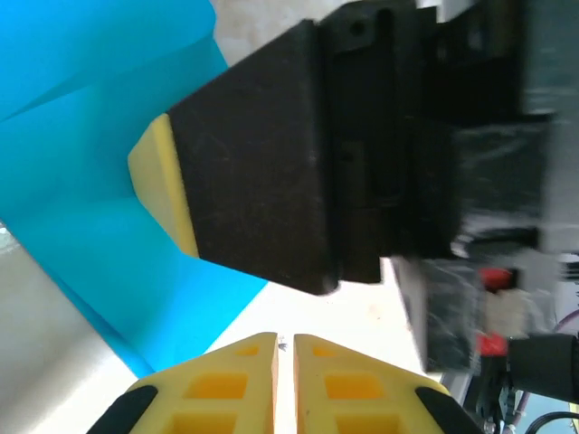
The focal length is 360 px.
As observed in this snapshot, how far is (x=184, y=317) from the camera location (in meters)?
0.124

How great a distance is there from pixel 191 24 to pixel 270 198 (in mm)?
92

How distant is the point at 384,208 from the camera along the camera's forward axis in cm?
7.6

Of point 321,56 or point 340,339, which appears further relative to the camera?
point 340,339

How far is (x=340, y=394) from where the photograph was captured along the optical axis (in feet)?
0.235

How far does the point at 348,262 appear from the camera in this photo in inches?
3.15

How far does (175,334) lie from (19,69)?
9.0cm

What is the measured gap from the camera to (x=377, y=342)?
0.212 metres

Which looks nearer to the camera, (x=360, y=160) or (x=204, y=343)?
(x=360, y=160)

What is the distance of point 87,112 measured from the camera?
0.104 metres

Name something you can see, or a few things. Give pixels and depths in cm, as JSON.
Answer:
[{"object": "pale tabletop shows", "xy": [285, 348], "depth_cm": 15.8}, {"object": "blue sheet", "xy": [81, 117], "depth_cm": 10.3}]

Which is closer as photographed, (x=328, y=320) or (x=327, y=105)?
(x=327, y=105)

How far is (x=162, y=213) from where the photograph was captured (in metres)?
0.092

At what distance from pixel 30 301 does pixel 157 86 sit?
0.250 feet

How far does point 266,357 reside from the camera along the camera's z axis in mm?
75

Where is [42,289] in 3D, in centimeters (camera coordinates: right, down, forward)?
(-6.5, 1.9, 9.5)

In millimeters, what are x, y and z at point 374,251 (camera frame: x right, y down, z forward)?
(20, 7, 77)

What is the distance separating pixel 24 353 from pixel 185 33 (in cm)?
11.4
